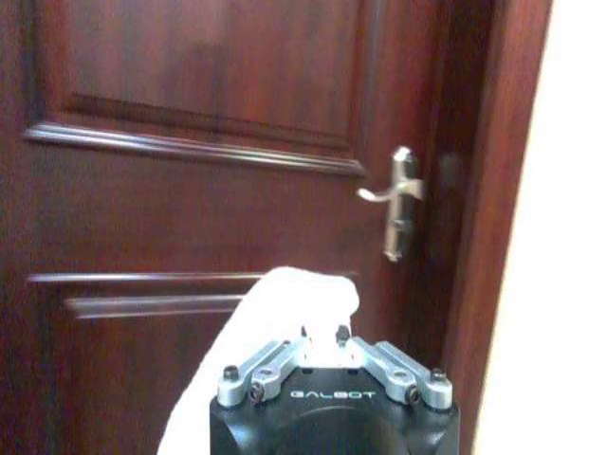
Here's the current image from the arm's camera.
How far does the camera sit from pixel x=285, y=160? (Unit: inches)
18.4 inches
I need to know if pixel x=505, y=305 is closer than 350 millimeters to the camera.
no
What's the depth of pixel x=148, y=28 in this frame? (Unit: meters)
0.392 meters
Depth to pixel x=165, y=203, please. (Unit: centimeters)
42.6 centimeters
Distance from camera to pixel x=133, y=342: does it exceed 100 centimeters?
no
